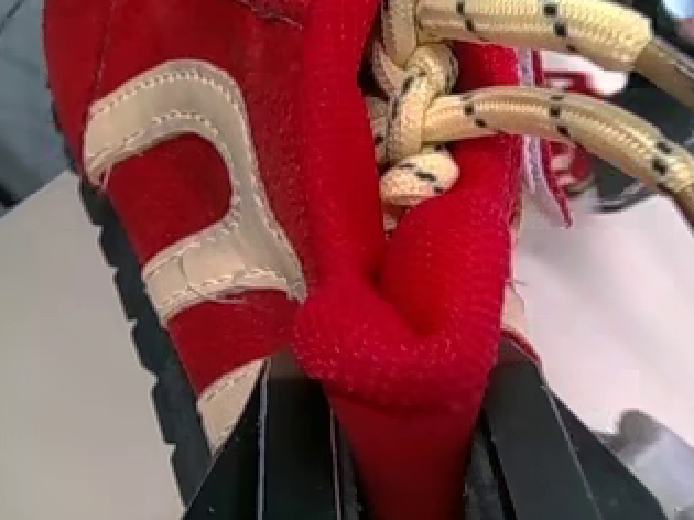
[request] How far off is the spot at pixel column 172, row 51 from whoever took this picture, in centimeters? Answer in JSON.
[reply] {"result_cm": 11.5}
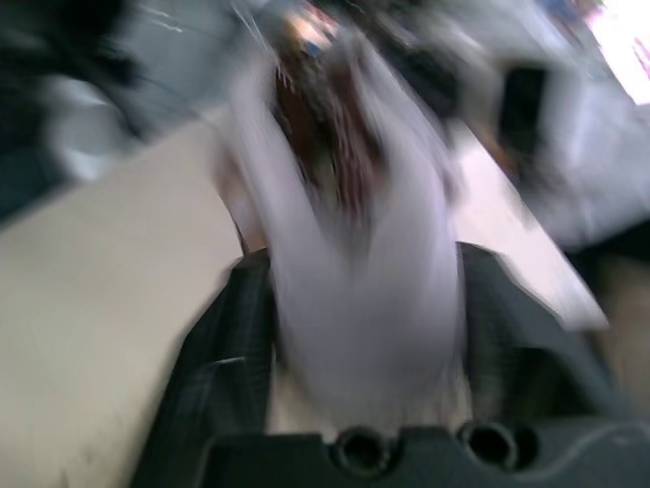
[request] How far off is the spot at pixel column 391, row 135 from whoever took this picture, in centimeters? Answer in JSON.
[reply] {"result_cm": 8.4}
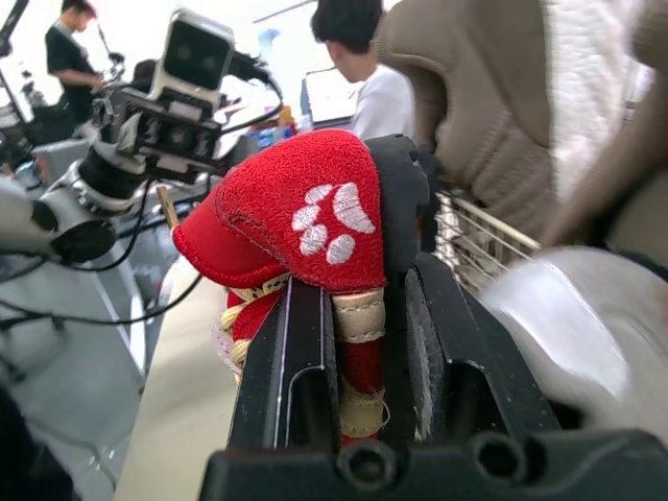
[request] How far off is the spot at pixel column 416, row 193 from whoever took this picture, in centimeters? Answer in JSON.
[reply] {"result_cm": 9.0}
